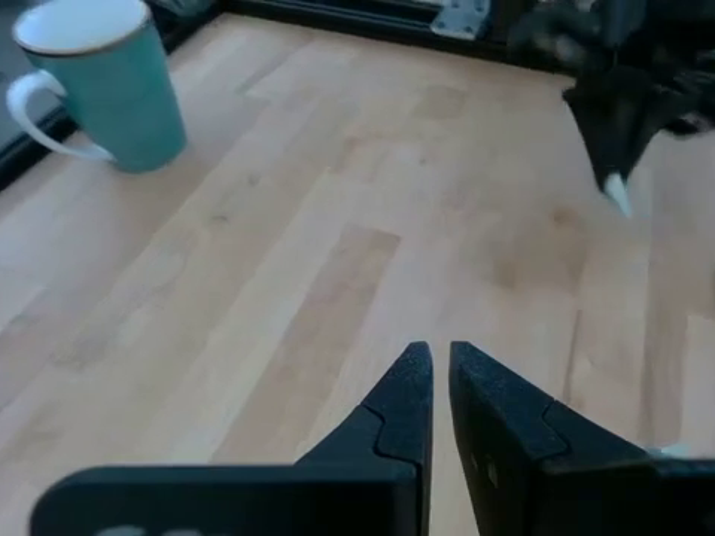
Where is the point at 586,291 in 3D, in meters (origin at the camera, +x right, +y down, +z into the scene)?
(0.165, 0.017, 0.336)

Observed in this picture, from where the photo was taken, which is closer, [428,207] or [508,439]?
[508,439]

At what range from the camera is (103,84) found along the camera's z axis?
37.0cm

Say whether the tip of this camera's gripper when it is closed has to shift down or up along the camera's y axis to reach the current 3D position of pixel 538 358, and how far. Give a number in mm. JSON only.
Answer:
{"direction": "down", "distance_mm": 39}

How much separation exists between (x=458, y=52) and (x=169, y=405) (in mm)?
462

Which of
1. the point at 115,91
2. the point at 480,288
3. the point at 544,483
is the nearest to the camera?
the point at 544,483

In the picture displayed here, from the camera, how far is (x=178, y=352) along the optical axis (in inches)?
12.89

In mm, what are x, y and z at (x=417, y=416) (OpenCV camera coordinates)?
(9, 22, 70)

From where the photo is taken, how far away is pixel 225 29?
1.959 feet

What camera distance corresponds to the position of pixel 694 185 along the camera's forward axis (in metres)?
0.396

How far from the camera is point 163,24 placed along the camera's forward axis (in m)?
0.573

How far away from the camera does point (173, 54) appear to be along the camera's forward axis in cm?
56.5

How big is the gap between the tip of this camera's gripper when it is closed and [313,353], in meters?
0.220

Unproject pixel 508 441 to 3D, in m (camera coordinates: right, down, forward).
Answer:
(0.021, 0.025, 0.066)

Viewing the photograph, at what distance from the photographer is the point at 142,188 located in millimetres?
429

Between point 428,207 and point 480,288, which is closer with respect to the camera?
point 480,288

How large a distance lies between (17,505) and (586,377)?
338mm

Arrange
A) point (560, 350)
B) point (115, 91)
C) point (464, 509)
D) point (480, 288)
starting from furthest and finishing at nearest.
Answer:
point (115, 91) > point (480, 288) > point (560, 350) > point (464, 509)

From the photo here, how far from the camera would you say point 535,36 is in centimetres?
30.3

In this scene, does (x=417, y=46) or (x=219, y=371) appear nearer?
(x=219, y=371)

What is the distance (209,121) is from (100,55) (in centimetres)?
13.4

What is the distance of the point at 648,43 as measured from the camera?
0.301 metres

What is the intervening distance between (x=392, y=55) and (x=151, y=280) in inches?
14.18

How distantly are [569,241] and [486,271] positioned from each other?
0.246ft

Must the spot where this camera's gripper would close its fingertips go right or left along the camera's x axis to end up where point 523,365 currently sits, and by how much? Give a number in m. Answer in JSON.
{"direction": "right", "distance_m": 0.090}

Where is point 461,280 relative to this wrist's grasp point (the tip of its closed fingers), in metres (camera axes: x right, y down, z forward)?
(0.058, -0.011, 0.241)

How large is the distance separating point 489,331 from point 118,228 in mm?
301
